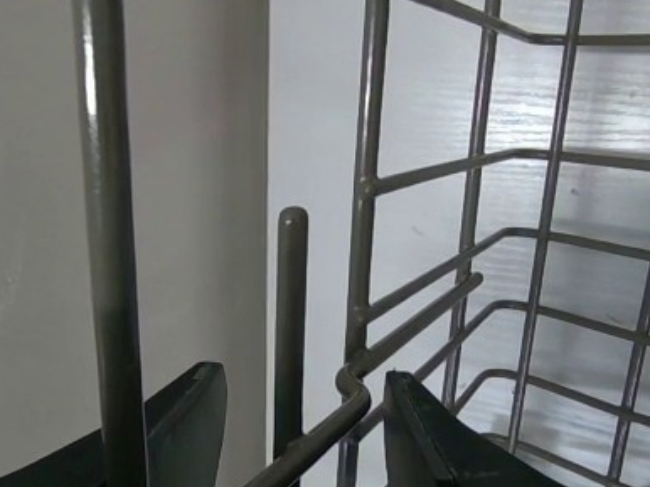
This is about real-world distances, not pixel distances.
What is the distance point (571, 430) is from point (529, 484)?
22.3 centimetres

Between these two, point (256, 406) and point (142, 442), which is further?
point (256, 406)

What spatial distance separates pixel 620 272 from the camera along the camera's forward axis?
0.261 m

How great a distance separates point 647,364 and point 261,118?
0.211 meters

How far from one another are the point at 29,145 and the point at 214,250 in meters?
0.118

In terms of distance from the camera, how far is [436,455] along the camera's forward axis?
0.090 metres

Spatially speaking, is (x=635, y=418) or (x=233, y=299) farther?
(x=233, y=299)

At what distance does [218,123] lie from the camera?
13.50 inches

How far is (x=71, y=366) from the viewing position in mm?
287

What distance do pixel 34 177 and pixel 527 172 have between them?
0.650 ft

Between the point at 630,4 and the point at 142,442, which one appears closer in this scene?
the point at 142,442

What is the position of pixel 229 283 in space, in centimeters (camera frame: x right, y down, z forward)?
(-5.2, 2.2, 36.1)

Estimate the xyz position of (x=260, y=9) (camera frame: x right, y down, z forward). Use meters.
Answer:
(-0.031, -0.112, 0.329)

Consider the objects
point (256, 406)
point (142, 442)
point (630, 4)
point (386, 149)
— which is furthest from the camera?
point (256, 406)

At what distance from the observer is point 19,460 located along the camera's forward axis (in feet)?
0.865

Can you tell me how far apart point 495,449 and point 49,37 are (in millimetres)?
240

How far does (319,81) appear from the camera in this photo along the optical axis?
32.0cm

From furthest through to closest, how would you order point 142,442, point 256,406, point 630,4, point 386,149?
point 256,406 > point 386,149 > point 630,4 > point 142,442

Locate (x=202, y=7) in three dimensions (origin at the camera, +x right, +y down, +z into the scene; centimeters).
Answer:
(-5.8, -11.2, 32.7)

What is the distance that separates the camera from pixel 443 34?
28.7cm

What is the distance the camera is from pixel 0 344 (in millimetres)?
254

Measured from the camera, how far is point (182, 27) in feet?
1.055
